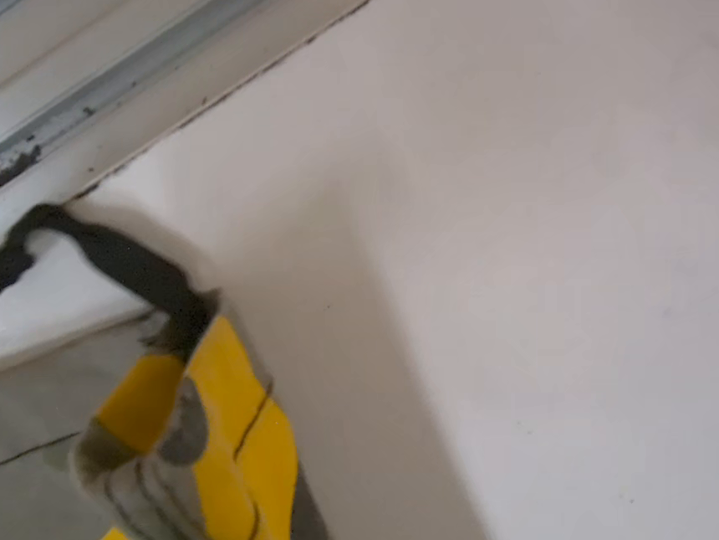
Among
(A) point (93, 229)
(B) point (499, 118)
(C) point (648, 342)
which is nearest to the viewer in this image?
(A) point (93, 229)

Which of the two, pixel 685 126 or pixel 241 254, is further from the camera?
pixel 685 126

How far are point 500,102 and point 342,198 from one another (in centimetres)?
4.5

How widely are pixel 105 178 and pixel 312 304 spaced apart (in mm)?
58

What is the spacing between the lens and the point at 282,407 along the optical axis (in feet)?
0.483

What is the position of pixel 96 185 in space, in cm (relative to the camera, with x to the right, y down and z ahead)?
(-6.3, -1.8, 12.9)

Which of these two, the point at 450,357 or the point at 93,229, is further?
the point at 450,357

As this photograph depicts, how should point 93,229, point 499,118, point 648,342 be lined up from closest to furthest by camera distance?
point 93,229 < point 499,118 < point 648,342

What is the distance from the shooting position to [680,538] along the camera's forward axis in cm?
18.8

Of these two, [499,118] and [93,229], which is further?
[499,118]

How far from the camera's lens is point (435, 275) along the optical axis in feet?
0.501

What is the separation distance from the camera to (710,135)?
0.166 m

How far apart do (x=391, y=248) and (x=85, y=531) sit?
4.21 inches

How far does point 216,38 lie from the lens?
0.147 metres

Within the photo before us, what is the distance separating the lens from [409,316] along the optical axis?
6.01 inches

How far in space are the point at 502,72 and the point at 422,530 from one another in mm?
120

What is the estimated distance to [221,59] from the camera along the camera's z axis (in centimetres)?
14.5

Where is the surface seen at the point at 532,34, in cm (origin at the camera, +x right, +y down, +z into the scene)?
(4.1, -5.3, 14.9)

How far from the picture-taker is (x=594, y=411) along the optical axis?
0.172 meters

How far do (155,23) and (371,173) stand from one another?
0.066 meters

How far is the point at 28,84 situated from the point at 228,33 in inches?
2.09

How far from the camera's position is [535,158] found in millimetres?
155

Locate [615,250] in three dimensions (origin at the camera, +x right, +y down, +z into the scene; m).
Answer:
(0.069, -0.004, 0.165)
